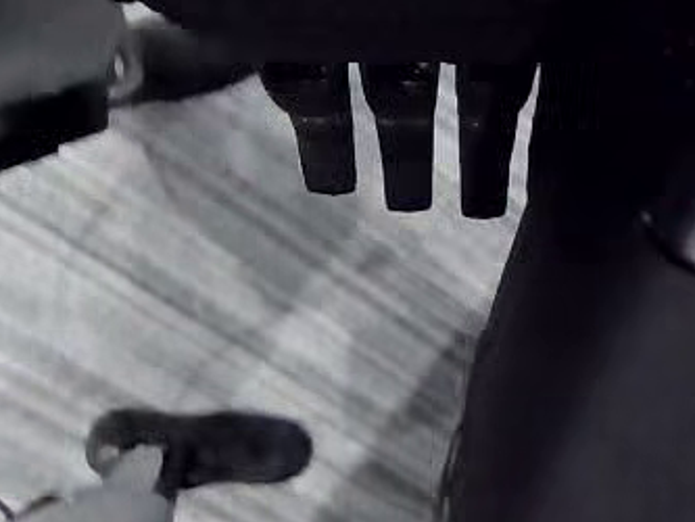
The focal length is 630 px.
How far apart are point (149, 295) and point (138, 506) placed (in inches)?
7.47

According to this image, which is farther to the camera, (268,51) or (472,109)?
(472,109)

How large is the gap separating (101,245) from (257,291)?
14.0 cm

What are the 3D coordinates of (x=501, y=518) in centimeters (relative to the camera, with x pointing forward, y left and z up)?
(10.5, -2.6, -4.4)

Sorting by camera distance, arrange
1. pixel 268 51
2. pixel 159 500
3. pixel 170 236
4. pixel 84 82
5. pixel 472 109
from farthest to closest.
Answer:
pixel 170 236, pixel 159 500, pixel 84 82, pixel 472 109, pixel 268 51

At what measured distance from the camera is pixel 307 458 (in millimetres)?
668

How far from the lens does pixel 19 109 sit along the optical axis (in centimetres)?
27.0

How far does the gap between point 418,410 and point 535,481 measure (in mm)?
584

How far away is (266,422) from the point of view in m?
0.67

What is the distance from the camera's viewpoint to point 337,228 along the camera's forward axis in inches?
25.08

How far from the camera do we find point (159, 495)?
1.910 ft

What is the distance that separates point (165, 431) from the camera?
659mm

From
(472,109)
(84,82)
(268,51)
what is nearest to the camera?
(268,51)

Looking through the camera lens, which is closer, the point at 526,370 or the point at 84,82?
the point at 526,370

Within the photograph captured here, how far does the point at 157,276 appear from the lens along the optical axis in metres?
0.64

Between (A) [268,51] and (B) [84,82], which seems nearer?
(A) [268,51]

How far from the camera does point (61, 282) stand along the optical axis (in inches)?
25.33

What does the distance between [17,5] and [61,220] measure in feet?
1.41

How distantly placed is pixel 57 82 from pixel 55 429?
47.0cm

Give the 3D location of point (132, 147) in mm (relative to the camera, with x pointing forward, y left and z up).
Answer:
(625, 185, 102)

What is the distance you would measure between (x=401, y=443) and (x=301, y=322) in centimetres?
16.7

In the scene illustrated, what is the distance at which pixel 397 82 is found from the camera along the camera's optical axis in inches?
5.20

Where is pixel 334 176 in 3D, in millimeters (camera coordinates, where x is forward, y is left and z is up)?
(167, 3, 22)
